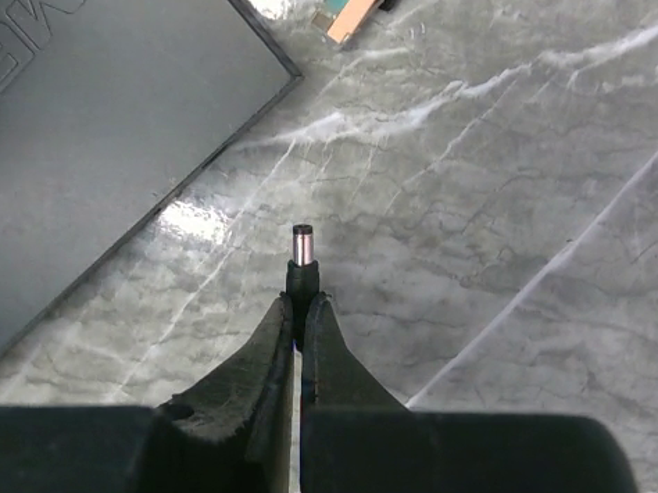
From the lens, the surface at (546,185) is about 15.2 centimetres away.
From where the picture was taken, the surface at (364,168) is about 15.3 centimetres away.
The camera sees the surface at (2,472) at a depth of 3.1 centimetres.
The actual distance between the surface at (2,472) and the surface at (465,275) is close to 14.3 centimetres.
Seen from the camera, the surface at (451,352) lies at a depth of 16.9 centimetres.
